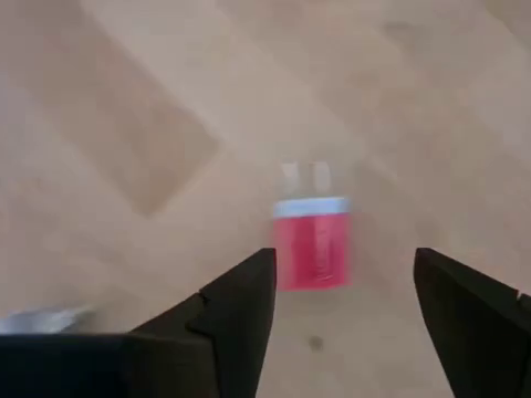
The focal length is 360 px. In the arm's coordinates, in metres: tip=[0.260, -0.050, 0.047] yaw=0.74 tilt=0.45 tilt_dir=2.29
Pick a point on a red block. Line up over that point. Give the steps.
Red block: pixel (311, 245)
Where the gripper would land: (337, 255)
Offset right in the picture ≈ -0.010 m
Offset up in the picture ≈ 0.004 m
Picture right, in the arm's axes = (cos(yaw), sin(yaw)) = (cos(0.74), sin(0.74)) = (0.738, 0.674)
Picture up, in the arm's axes = (-sin(yaw), cos(yaw)) = (-0.674, 0.738)
Move = offset right × picture right + offset up × picture up = -0.010 × (0.738, 0.674) + 0.004 × (-0.674, 0.738) = (-0.010, -0.004) m
Target = tip + move = (0.260, -0.050) + (-0.010, -0.004) = (0.250, -0.054) m
Length of the move = √((-0.010)² + (-0.004)²) = 0.011 m
Lined up already (within 0.02 m)? 0.011 < 0.02, so yes
